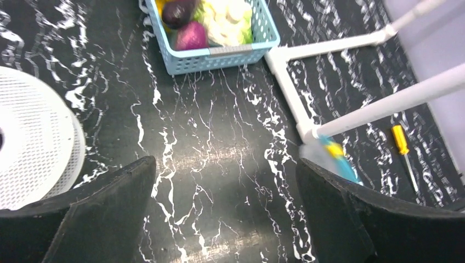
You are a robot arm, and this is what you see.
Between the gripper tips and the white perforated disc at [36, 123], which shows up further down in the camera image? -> The gripper tips
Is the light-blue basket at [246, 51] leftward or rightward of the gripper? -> Right
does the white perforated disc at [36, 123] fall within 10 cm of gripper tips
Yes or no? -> No
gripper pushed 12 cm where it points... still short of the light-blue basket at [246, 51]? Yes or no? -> Yes
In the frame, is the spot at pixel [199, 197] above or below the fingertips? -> Below
